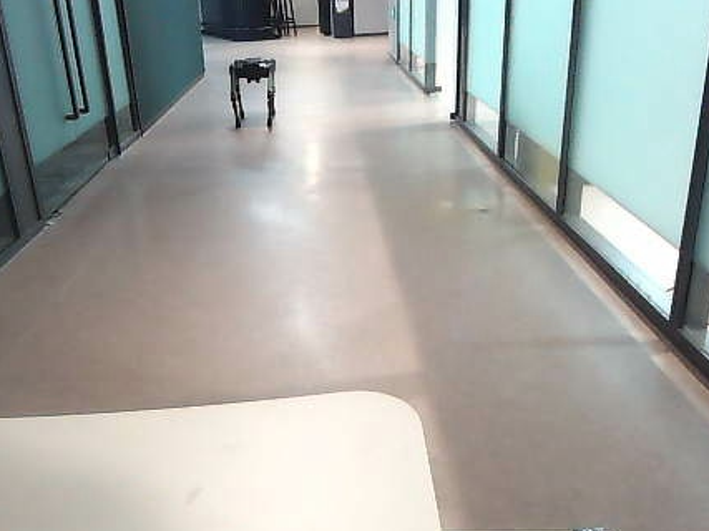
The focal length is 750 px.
Measured point to point, the point at (x=83, y=25) and the robot dog at (x=253, y=70) are 1.77 m apart.
The point at (x=708, y=322) appears at a camera distance of 2.20 m.
From the lens, the robot dog at (x=253, y=70) is about 5.90 m away.
The point at (x=437, y=95) appears at a camera distance of 6.13 m.
The real-world distance between the point at (x=90, y=405) and the point at (x=590, y=296) is approximately 1.64 m.
The distance from the camera to the point at (x=83, y=25) is 4.30 m.
